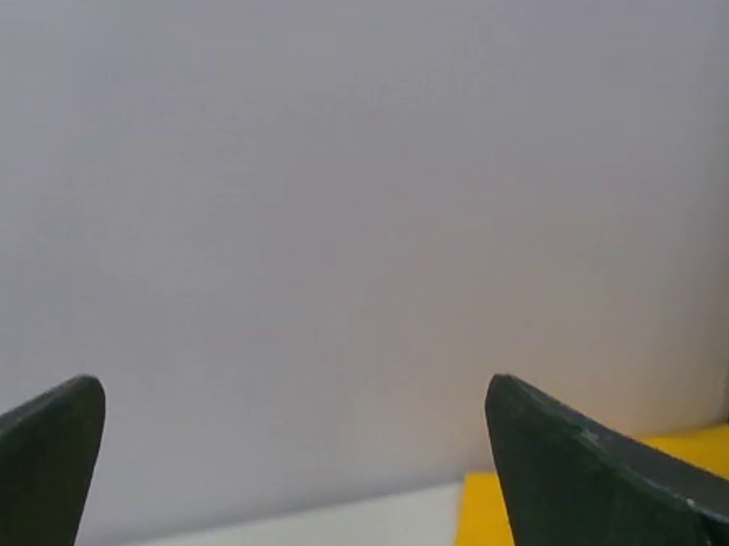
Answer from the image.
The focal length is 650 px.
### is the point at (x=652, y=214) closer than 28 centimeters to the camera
no

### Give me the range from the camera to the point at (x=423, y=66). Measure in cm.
The depth is 40.5 centimeters.

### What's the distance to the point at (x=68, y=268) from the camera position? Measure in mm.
Estimated at 469 millimeters.

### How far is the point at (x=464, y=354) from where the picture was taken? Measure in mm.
I'd say 564 millimeters.

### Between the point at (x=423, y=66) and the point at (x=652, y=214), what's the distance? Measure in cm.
Straight line: 21.0 centimeters.

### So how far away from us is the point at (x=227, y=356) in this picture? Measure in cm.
About 54.0 centimeters.

